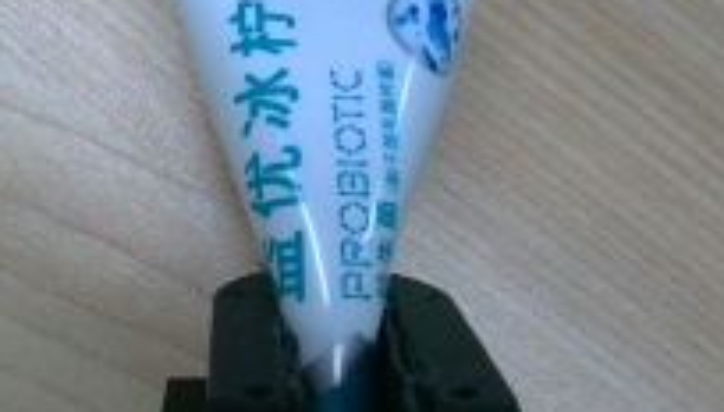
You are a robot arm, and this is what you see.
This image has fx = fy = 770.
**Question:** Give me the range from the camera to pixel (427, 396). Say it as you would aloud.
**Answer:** eight centimetres

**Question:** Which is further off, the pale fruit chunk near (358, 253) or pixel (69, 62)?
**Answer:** pale fruit chunk not visible

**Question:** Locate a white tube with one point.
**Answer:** (342, 129)

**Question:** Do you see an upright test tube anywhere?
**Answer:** no

